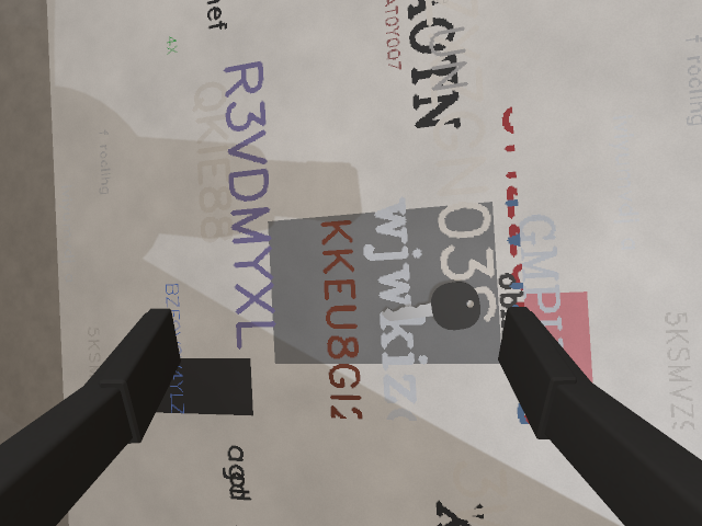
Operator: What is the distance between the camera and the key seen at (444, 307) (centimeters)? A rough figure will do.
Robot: 25
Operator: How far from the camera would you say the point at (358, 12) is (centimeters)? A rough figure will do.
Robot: 26
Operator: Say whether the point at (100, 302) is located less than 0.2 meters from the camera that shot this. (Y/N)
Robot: N
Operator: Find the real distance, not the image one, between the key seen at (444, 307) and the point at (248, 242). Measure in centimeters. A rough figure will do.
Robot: 12
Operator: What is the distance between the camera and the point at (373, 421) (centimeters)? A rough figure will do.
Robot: 26
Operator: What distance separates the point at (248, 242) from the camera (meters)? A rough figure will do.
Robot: 0.28
